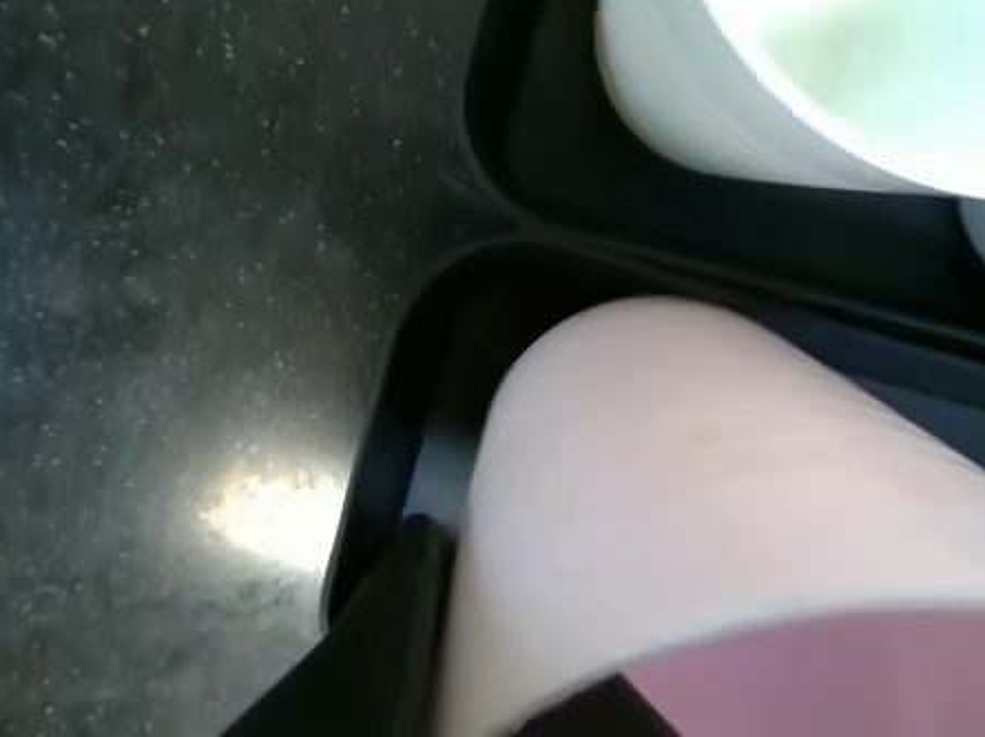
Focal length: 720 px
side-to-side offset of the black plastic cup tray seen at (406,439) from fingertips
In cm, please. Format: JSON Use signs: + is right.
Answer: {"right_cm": -0.7}
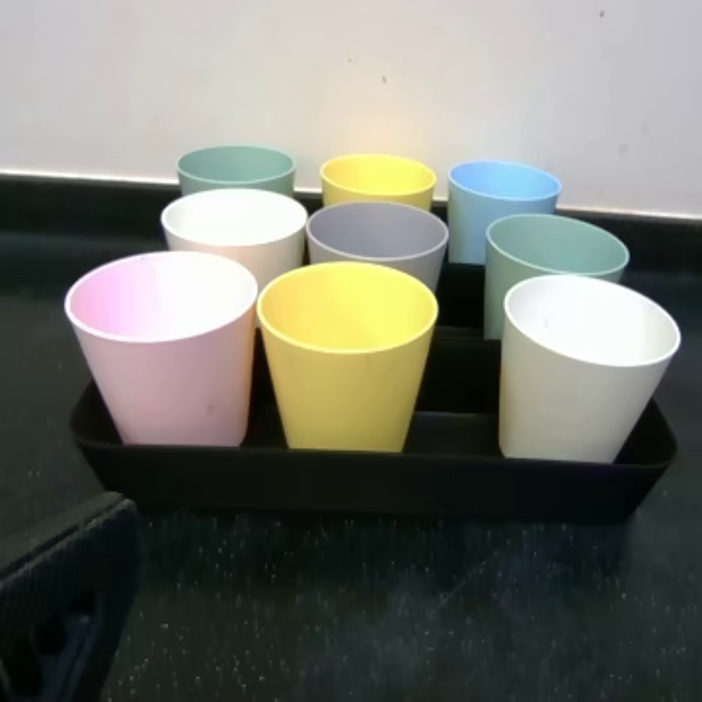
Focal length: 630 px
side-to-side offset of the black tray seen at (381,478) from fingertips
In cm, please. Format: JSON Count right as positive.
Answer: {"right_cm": -2.0}
